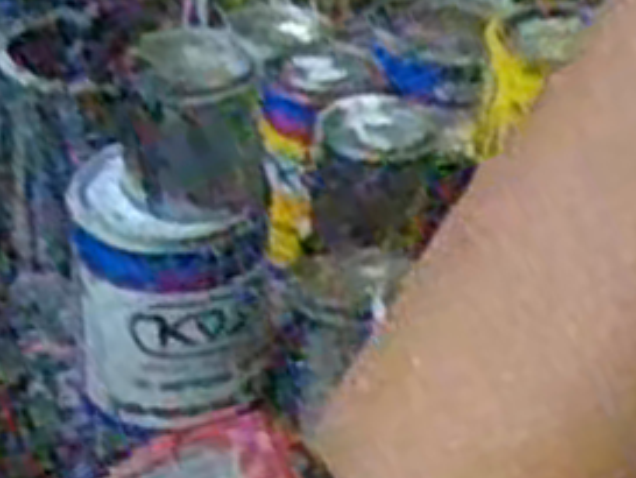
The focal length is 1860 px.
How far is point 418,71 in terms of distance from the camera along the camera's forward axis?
113.3 centimetres

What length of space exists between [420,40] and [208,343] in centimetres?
28.2

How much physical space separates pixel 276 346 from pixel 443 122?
166 millimetres

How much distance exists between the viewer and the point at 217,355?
38.33 inches

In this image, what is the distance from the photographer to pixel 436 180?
40.81 inches

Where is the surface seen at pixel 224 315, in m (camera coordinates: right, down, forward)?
(-0.048, 0.040, 0.962)

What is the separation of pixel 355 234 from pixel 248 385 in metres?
0.111

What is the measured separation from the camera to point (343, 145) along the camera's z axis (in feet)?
3.324

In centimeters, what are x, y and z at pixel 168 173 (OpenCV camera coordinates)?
(-7.9, -3.5, 99.1)

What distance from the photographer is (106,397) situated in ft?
3.155

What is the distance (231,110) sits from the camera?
0.961 meters

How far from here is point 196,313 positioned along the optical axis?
0.956 metres

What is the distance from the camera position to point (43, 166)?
0.995 m

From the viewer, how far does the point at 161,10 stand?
1257mm

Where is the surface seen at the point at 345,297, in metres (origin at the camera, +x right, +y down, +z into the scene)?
(0.015, 0.031, 0.988)

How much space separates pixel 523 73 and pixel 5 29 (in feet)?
1.104
